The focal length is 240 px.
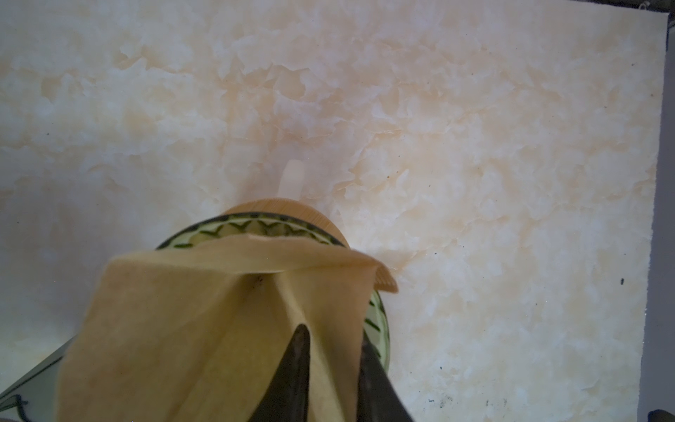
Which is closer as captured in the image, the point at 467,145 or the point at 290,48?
the point at 290,48

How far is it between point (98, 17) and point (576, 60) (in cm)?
47.4

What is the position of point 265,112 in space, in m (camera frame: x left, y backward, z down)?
(0.058, -0.222, -0.077)

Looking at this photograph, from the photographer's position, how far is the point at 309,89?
226mm

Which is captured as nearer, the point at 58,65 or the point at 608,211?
the point at 58,65

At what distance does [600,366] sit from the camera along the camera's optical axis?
279 millimetres

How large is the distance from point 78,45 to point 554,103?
1.526 ft

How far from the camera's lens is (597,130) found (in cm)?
26.5

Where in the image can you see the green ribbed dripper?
(256, 226)

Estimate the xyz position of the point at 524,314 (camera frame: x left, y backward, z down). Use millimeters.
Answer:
(-220, -264, 120)

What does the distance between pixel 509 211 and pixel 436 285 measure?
11.0 cm

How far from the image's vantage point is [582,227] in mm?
268

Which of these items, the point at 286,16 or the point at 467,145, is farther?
the point at 467,145

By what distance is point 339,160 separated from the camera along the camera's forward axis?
0.763 ft

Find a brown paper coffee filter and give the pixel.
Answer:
(219, 329)

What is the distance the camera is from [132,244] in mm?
214

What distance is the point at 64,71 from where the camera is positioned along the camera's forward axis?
0.662ft

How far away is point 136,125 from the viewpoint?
0.21 metres

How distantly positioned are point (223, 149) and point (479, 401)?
37.0 cm
